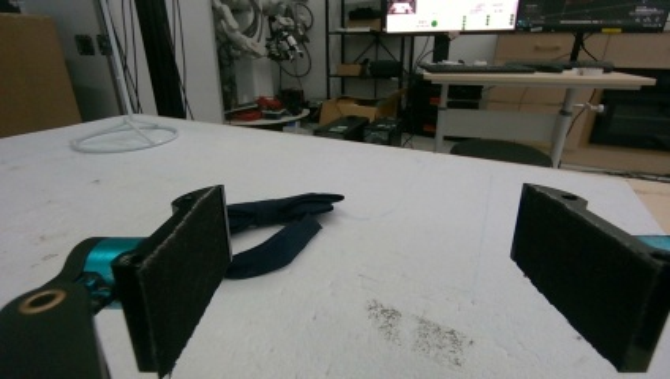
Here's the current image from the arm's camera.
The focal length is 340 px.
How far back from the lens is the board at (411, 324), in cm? 17.6 cm
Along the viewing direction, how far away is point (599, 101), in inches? 75.8 in
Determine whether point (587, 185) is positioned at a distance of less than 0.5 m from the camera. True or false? true
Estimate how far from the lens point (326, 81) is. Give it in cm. 354.7 cm
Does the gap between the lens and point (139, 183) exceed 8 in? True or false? true
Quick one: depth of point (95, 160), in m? 0.416 m
